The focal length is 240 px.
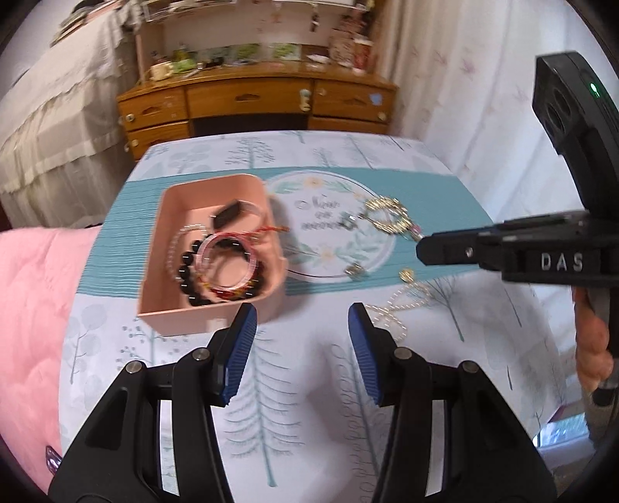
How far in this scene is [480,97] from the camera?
1.302 feet

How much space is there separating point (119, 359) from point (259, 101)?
0.908 m

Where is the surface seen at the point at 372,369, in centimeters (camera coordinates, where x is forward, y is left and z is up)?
(7.5, -2.5, -4.5)

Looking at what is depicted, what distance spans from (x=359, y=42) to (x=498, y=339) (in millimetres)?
1163

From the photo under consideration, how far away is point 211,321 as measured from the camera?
7.07 inches

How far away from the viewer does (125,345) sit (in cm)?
17.4

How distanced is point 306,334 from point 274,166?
0.917 feet

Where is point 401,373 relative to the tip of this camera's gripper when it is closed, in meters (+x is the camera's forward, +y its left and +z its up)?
(-0.063, -0.034, -0.010)

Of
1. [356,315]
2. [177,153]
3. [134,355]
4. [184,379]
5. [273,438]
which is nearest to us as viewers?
[184,379]

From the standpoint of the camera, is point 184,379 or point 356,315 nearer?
point 184,379

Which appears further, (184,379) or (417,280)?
(417,280)

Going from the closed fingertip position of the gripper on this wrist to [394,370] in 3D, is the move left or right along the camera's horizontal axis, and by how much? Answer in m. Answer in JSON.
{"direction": "right", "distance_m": 0.032}

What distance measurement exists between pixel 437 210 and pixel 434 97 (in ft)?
1.690

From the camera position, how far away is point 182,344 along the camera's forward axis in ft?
0.614

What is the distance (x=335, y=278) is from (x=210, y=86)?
0.870 metres

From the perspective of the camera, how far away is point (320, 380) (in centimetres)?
18.0

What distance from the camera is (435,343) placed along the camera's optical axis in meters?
0.202

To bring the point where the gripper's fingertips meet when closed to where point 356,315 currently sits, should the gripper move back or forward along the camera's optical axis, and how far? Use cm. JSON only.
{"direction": "back", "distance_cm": 2.5}

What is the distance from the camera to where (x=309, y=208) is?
1.041 feet

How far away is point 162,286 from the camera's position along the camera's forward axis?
0.689 feet

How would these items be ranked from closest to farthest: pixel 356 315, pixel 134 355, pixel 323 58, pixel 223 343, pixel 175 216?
pixel 223 343
pixel 356 315
pixel 134 355
pixel 175 216
pixel 323 58

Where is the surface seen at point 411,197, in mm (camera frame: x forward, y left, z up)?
(355, -176, 74)

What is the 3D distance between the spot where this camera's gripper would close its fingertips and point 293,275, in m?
0.118

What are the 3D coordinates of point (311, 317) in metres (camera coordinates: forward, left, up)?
(0.219, -0.008, -0.070)

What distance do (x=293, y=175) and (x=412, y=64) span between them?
2.594 ft

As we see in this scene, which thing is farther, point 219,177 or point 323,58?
point 323,58

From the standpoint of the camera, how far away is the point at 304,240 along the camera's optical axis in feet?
0.919
